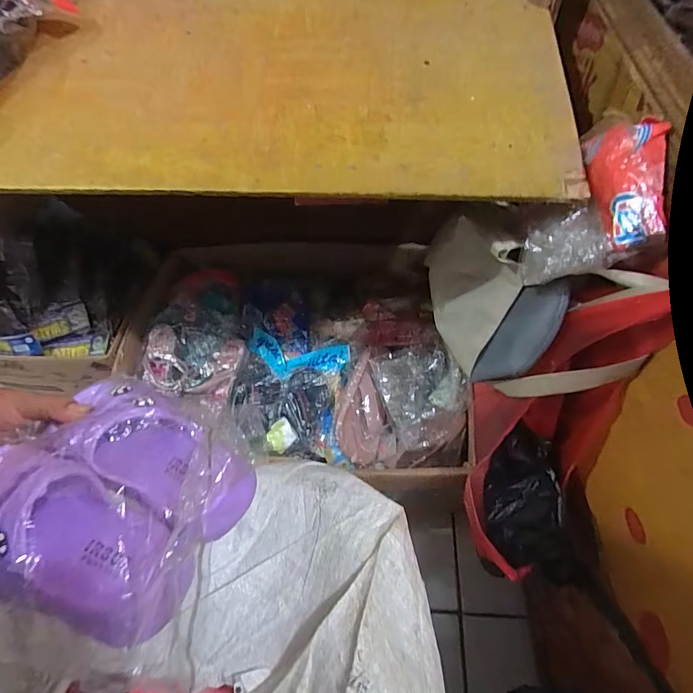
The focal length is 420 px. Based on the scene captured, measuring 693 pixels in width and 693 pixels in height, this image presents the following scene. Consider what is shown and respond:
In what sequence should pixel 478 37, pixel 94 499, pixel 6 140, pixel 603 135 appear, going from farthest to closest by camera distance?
pixel 478 37 > pixel 6 140 > pixel 603 135 > pixel 94 499

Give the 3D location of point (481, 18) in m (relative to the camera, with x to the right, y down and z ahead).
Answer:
(0.168, -0.406, 0.517)

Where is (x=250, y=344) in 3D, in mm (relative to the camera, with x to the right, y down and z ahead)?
(-182, -4, 792)

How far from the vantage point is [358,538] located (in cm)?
42.4

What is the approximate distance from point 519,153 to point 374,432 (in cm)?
46.3

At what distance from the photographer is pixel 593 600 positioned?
50.1 centimetres

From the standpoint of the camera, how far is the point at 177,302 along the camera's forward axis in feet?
2.658

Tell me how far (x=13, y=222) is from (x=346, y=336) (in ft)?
2.330

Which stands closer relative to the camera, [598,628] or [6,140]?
[6,140]

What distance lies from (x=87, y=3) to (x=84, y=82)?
0.184 m

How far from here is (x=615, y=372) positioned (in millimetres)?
414

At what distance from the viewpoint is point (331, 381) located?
0.755 m

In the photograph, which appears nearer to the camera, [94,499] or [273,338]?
[94,499]

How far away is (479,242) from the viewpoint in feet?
1.674

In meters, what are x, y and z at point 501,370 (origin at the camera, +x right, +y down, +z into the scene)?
(0.177, 0.027, 0.476)

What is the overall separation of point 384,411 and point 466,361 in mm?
235

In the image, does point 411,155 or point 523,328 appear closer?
point 411,155

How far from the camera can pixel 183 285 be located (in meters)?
0.827

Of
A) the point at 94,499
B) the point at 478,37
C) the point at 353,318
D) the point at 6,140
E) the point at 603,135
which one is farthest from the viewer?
the point at 353,318

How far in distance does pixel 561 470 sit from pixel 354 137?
1.466 ft

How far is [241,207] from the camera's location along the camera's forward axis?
0.818m

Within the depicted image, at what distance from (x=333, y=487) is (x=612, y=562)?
1.059ft

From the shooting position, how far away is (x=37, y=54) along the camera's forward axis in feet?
1.674
